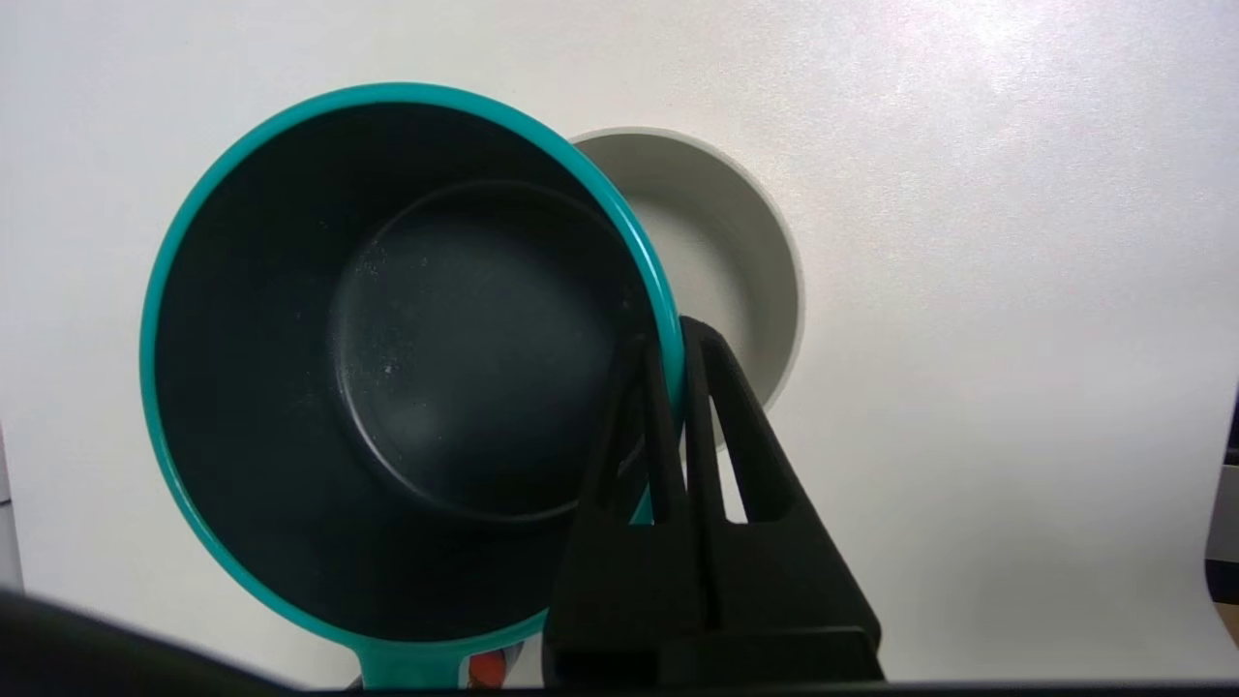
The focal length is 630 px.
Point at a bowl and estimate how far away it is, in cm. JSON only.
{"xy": [735, 252], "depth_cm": 24.7}
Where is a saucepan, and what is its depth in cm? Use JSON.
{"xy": [407, 359], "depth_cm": 18.0}
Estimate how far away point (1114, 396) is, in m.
0.230
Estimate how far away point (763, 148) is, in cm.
24.1
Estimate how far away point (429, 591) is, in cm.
15.2
